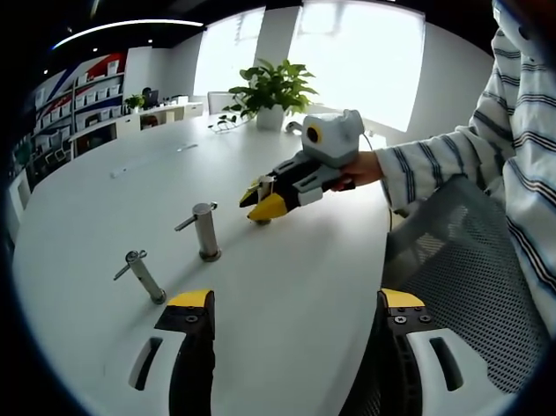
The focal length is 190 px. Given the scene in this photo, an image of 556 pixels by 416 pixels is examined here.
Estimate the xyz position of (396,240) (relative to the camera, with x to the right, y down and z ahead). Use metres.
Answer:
(0.188, 0.052, 0.253)

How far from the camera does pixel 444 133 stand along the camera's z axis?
146.4 centimetres

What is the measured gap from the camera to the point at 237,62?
8.451 ft

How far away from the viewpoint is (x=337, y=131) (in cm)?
21.2

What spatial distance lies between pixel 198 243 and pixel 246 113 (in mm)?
669

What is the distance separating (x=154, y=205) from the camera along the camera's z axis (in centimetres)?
26.6

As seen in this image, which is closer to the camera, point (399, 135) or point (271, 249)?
point (271, 249)

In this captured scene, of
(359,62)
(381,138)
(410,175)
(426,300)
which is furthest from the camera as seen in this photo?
(359,62)

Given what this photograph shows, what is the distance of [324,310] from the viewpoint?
16.3 centimetres

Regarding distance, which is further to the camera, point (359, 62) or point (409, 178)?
point (359, 62)

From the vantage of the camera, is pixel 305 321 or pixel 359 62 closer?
pixel 305 321

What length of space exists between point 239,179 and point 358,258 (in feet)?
0.863

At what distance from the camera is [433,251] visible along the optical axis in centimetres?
17.5

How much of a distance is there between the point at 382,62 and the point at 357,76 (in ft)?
1.382

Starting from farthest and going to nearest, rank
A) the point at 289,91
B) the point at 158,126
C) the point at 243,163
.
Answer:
the point at 158,126, the point at 289,91, the point at 243,163

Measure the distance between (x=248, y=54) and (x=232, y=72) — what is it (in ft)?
1.570

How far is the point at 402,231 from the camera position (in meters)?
0.248

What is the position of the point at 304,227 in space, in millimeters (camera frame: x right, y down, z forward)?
(38, 28, 269)

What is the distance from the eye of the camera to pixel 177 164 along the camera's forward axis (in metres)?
0.409

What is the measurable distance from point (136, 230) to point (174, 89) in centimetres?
534.0

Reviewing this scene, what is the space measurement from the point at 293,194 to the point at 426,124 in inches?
96.11

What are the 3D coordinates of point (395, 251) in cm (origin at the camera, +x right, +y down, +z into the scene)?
(18.0, 6.8, 24.1)

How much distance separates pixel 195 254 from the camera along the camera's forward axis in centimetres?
20.2
